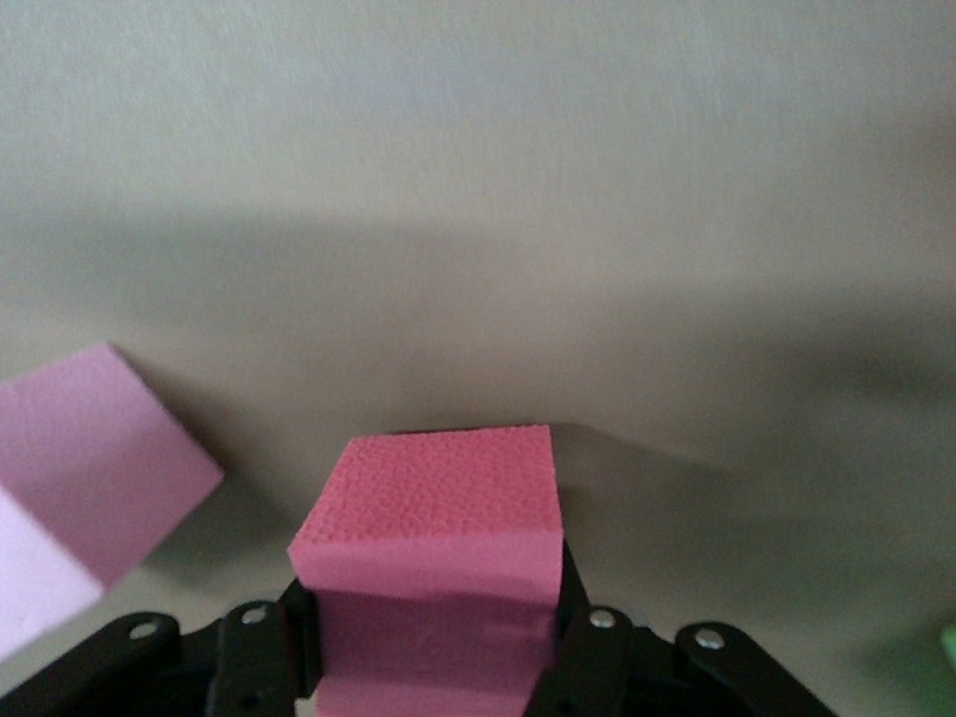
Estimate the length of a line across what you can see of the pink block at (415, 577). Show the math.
Real size ≈ 5.6 cm
Edges: (304, 585), (560, 568)
Size in the image = √((560 - 304)² + (585 - 568)²) = 257 px
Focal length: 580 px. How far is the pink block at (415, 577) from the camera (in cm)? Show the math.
Distance from the camera = focal length · real size / size in the image = 580 · 5.6 / 257 = 12.6 cm
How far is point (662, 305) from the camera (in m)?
0.165
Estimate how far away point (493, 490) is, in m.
0.136
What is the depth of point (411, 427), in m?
0.184
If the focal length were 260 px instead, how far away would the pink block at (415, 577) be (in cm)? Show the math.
Distance from the camera = focal length · real size / size in the image = 260 · 5.6 / 257 = 5.7 cm
